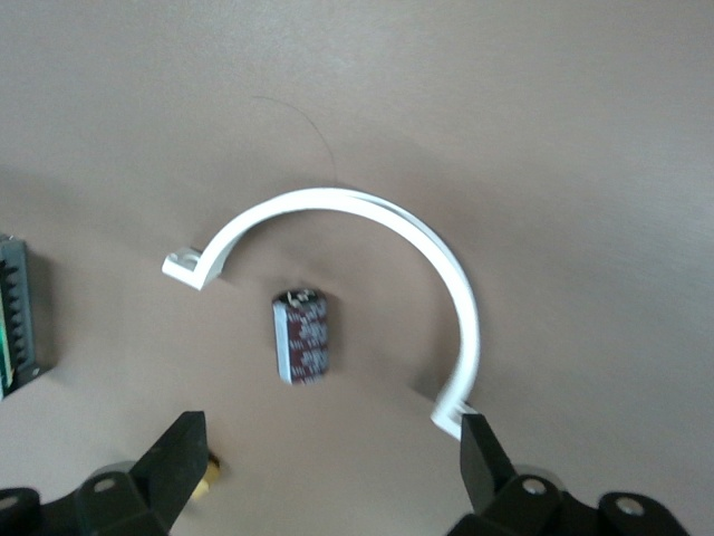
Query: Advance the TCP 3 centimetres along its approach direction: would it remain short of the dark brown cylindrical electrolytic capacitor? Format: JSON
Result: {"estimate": true}
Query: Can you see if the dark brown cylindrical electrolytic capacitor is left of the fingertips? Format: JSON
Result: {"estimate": true}
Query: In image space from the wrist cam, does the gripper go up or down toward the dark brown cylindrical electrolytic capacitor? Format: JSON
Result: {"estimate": "up"}
